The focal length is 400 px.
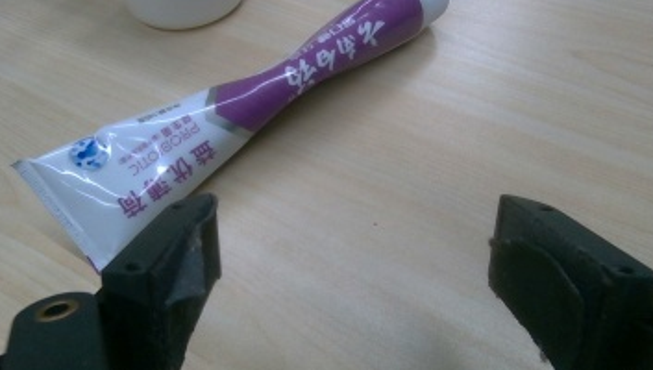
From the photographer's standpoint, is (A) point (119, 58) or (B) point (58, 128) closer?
(B) point (58, 128)

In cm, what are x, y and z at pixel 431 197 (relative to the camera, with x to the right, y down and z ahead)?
(4.1, 0.5, 15.8)

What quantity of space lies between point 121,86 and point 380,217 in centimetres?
14.7

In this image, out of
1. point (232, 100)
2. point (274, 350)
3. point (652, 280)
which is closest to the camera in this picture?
point (652, 280)

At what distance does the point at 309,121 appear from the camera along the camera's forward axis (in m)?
0.182

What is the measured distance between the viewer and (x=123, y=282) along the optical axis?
0.204 feet

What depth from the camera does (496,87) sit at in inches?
7.49

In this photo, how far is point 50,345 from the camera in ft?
0.176

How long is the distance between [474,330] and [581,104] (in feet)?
0.393

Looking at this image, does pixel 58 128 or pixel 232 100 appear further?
pixel 58 128

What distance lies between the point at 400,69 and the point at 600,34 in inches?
4.22

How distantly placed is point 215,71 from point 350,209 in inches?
4.17

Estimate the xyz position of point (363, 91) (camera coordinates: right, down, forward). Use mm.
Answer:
(17, -44, 192)

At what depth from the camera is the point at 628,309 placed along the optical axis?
64mm

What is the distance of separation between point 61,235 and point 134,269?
0.115 m

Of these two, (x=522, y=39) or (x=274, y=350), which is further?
(x=522, y=39)

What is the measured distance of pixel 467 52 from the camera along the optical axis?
8.09 inches

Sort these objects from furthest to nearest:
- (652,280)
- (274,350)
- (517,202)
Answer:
(274,350) → (517,202) → (652,280)

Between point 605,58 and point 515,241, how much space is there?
165 mm

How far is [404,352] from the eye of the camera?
12.7 centimetres

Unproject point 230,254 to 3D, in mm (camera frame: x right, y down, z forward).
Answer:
(-36, 26, 147)

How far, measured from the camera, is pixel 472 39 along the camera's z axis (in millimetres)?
211

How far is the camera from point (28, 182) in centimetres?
13.3
